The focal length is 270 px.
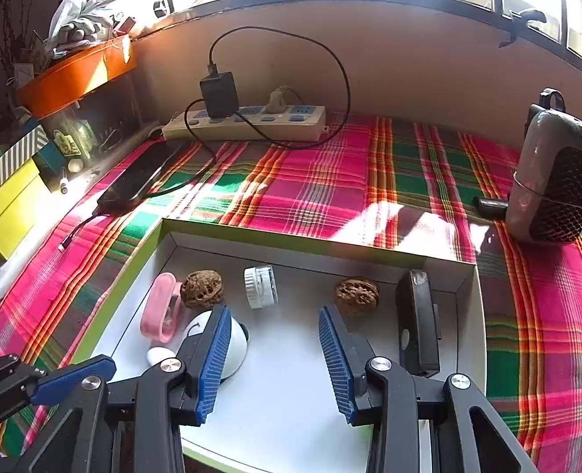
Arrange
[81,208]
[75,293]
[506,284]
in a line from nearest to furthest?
1. [506,284]
2. [75,293]
3. [81,208]

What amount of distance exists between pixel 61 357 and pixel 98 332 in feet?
0.25

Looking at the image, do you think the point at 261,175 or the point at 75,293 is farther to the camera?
the point at 261,175

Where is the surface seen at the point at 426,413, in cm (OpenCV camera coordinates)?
(4.3, 5.3, 6.3)

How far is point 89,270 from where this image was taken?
8.91 inches

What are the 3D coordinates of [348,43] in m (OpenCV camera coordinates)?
(0.093, -0.293, 0.335)

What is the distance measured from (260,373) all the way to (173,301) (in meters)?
0.08

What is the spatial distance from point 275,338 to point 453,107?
426mm

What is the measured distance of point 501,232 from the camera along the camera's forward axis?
215 millimetres

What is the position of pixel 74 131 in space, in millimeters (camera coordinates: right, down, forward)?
(-387, -196, 355)

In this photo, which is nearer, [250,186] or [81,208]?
[250,186]

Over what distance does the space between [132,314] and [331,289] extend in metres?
0.15

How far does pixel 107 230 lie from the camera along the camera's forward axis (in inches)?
10.34

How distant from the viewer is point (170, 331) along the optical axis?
166 mm

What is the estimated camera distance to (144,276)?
0.19m

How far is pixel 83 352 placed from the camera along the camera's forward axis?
0.13 metres

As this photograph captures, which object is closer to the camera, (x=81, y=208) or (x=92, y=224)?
(x=92, y=224)

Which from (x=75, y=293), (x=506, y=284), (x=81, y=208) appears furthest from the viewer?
(x=81, y=208)

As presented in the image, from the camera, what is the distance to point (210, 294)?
173 millimetres

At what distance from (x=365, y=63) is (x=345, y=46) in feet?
0.13

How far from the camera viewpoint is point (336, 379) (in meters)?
0.08

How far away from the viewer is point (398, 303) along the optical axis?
0.556 feet

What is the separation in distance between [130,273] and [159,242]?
0.130 ft
